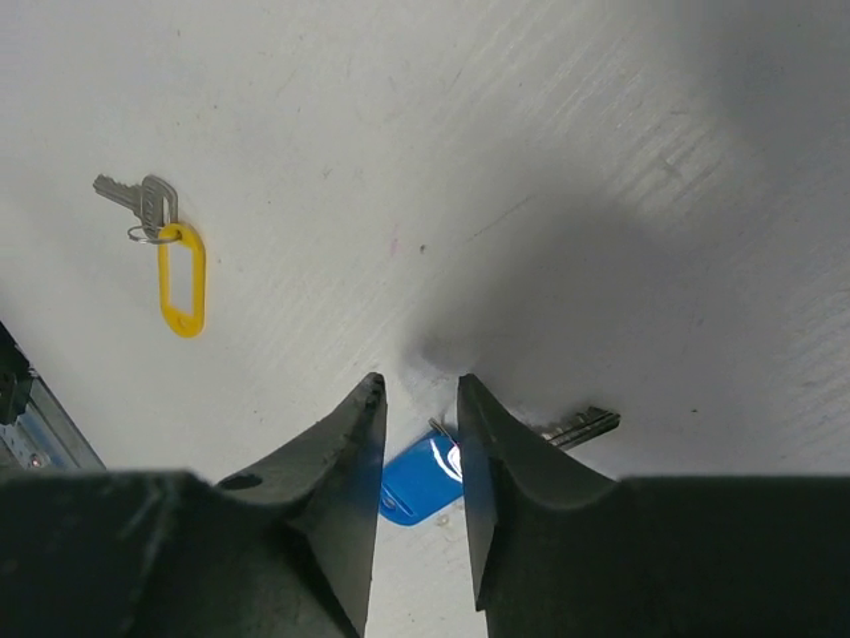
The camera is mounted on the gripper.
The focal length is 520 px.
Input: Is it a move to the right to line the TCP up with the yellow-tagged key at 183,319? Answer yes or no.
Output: No.
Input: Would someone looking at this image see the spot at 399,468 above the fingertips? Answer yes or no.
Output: No.
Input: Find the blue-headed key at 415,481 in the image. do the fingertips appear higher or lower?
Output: Higher.
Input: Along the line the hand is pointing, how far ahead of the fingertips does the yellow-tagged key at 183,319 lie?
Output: 0.055 m.
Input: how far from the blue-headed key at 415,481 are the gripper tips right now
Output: 0.041 m.
